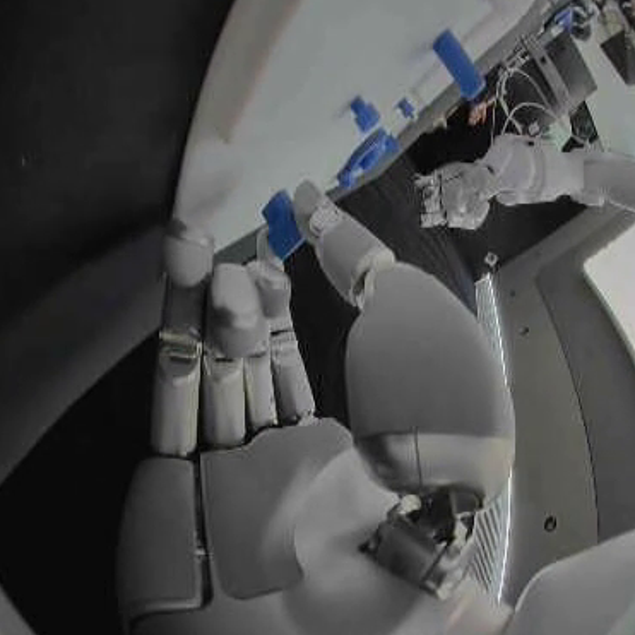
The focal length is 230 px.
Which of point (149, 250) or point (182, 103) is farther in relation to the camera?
point (149, 250)

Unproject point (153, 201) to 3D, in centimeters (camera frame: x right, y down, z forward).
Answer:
(-7.2, -3.9, 8.0)

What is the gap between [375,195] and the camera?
1.346m

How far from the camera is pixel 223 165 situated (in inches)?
3.52

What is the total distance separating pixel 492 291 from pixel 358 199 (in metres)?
2.389

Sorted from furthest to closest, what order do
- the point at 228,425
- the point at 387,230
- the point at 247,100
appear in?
the point at 387,230 → the point at 228,425 → the point at 247,100

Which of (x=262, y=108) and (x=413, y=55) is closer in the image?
(x=262, y=108)

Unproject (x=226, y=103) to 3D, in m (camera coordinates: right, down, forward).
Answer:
(-0.028, -0.052, 0.056)

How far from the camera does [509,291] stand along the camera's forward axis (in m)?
2.186

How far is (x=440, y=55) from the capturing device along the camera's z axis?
0.095 m

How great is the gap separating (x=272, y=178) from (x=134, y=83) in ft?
0.342

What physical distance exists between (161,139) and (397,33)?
0.103m

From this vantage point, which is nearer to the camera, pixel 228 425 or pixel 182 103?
pixel 182 103

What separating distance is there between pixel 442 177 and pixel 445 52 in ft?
1.063

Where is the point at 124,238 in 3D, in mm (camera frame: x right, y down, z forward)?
(-88, -26, 81)

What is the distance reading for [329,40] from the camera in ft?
0.167

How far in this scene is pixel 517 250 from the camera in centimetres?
221.6

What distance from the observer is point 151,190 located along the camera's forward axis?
0.246 feet

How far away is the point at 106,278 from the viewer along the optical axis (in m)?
0.089

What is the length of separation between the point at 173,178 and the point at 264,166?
52 millimetres

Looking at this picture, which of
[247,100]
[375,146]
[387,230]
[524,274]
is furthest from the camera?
[524,274]

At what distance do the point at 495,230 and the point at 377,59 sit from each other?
122.27 inches

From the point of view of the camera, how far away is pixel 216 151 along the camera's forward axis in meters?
0.078
